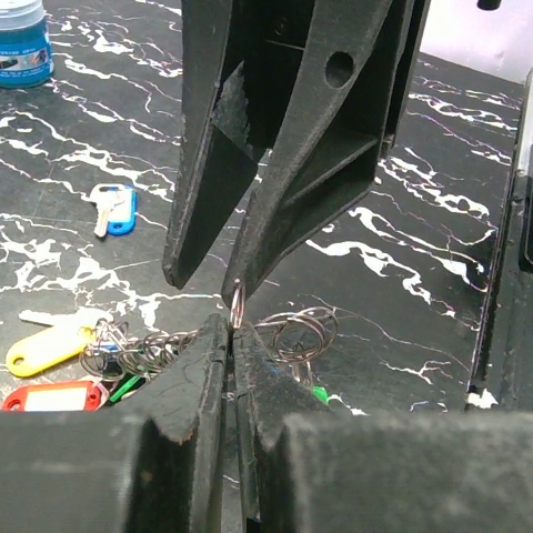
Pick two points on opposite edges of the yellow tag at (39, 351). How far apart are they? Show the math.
Physical size ≈ 4.8 cm
Edge pixels: (7, 366), (91, 329)
Size in the image = √((91 − 7)² + (366 − 329)²) = 92 px
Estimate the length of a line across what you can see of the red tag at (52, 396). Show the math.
Physical size ≈ 5.0 cm
Edge pixels: (6, 398), (106, 395)
Size in the image = √((106 − 6)² + (398 − 395)²) = 100 px
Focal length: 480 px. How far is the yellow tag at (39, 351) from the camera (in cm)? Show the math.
Distance = focal length × physical size ÷ size in the image = 480 × 4.8 ÷ 92 = 25.0 cm
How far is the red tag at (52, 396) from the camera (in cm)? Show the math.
Distance = focal length × physical size ÷ size in the image = 480 × 5.0 ÷ 100 = 24.0 cm
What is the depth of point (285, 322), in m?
0.300
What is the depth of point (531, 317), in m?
0.332
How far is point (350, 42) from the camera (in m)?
0.129
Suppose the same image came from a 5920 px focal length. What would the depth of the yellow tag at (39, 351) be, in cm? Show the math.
Distance = focal length × physical size ÷ size in the image = 5920 × 4.8 ÷ 92 = 308.9 cm
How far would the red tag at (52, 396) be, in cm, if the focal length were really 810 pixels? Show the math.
Distance = focal length × physical size ÷ size in the image = 810 × 5.0 ÷ 100 = 40.5 cm
